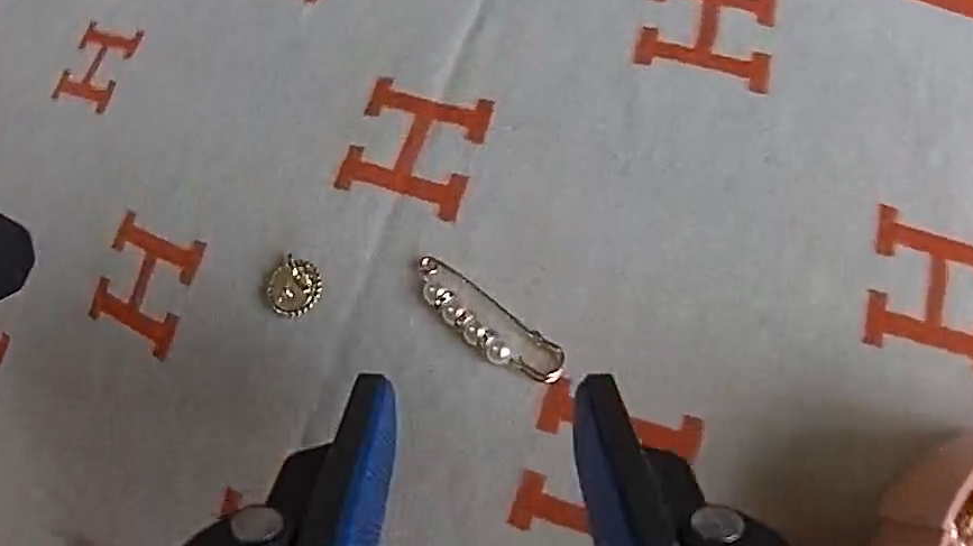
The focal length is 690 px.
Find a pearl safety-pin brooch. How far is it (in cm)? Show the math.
Pixel: (533, 355)
Opposite edges: (421, 276), (558, 379)
Span in pixels = sqrt((558 - 421)^2 + (379 - 276)^2) = 171 px
Real span ≈ 5.1 cm
Distance = focal length * real span / span in pixels = 690 * 5.1 / 171 = 20.6 cm
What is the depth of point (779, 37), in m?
0.213
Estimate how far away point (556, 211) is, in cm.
20.7
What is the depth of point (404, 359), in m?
0.199
